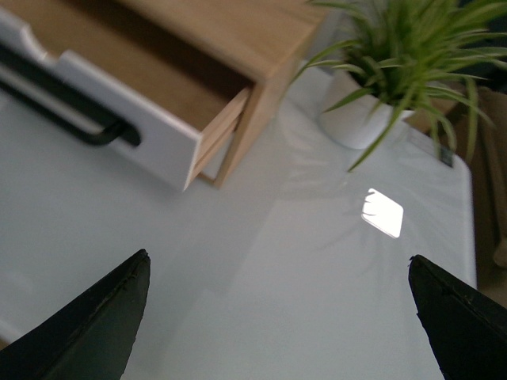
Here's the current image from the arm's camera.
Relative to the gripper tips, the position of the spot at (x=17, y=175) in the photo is higher.
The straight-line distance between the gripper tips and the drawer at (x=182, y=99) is 12.6in.
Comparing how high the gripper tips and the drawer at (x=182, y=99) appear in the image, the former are lower.
